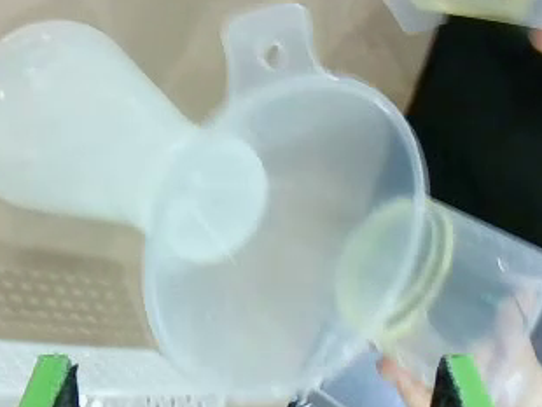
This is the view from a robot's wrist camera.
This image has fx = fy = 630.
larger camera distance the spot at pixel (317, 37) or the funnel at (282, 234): the spot at pixel (317, 37)
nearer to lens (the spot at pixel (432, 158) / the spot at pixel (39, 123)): the spot at pixel (39, 123)
